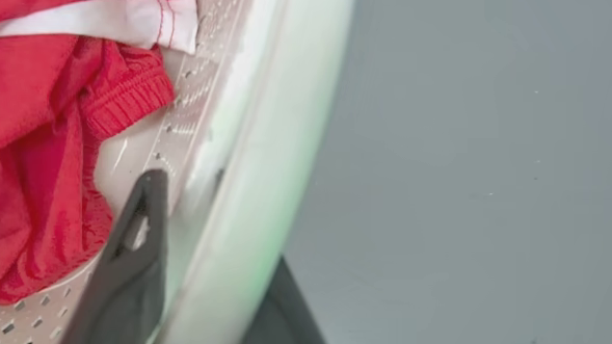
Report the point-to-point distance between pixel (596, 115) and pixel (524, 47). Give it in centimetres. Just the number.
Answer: 6.9
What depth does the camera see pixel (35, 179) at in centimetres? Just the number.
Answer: 19.8
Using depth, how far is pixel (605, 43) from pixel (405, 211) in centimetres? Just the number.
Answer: 18.3
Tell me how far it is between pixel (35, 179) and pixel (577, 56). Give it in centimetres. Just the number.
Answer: 36.5
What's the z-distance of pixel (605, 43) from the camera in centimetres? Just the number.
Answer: 40.5
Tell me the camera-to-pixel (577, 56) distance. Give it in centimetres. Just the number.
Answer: 39.7
